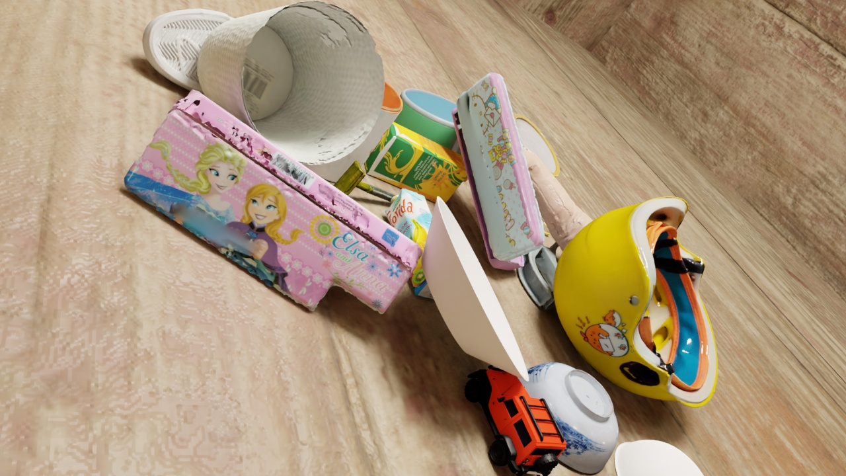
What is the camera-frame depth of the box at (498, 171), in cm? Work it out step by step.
Edges: (475, 84), (522, 266)
True span parallel to the image plane ≈ 22.4 cm
Span in the image = sqrt((522 - 475)^2 + (266 - 84)^2) = 188 px
Focal length ≈ 610 px
Depth = focal length * true span / span in the image = 610 * 22.4 / 188 = 72.7 cm
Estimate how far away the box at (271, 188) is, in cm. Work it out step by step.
Edges: (155, 132), (395, 297)
True span parallel to the image plane ≈ 23.7 cm
Span in the image = sqrt((395 - 155)^2 + (297 - 132)^2) = 291 px
Depth = focal length * true span / span in the image = 610 * 23.7 / 291 = 49.7 cm
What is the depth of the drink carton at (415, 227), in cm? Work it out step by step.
Edges: (395, 196), (431, 298)
True span parallel to the image plane ≈ 11.3 cm
Span in the image = sqrt((431 - 395)^2 + (298 - 196)^2) = 108 px
Depth = focal length * true span / span in the image = 610 * 11.3 / 108 = 63.8 cm
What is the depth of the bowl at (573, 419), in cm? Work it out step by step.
Edges: (545, 362), (597, 473)
True span parallel to the image plane ≈ 11.5 cm
Span in the image = sqrt((597 - 545)^2 + (473 - 362)^2) = 123 px
Depth = focal length * true span / span in the image = 610 * 11.5 / 123 = 57.0 cm
